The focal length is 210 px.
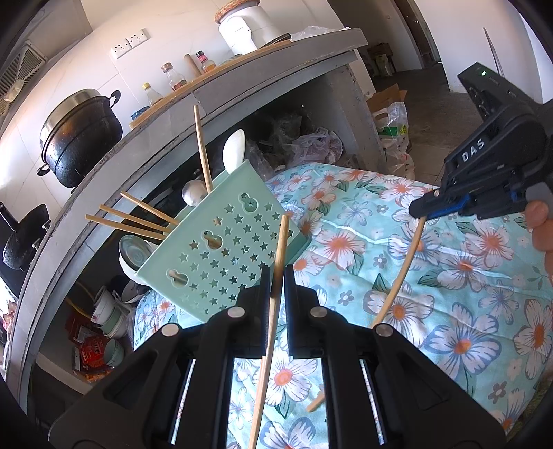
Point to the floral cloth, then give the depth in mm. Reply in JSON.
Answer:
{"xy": [449, 276], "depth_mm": 148}

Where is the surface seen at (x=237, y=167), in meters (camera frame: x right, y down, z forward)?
(-0.043, -0.056, 0.219)

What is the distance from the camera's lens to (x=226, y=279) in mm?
233

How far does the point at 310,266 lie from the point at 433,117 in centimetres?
186.5

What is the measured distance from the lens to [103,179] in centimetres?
27.2

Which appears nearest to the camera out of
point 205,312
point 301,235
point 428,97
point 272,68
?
point 205,312

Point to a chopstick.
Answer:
(282, 238)

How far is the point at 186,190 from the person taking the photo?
25.6 centimetres

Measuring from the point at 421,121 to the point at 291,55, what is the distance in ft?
5.032

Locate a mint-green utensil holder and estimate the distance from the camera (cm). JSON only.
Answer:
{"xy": [221, 249], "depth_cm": 22.5}

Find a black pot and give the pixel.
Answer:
(81, 135)

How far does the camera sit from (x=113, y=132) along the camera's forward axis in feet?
1.378

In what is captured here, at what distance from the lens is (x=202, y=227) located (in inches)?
8.27

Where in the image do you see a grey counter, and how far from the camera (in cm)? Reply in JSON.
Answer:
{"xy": [242, 90], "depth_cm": 35.3}

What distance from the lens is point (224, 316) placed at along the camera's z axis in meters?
0.072

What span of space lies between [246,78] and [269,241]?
32.3cm

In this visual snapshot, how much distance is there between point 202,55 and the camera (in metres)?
0.662

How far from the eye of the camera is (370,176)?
33.9cm

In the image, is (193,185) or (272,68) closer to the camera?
(193,185)

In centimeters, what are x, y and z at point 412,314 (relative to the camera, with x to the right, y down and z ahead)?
(11.7, 8.3, 14.3)

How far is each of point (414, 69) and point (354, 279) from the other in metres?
4.777

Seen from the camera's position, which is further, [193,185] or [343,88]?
[343,88]

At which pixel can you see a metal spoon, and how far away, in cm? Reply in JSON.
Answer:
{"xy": [194, 193], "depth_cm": 25.3}
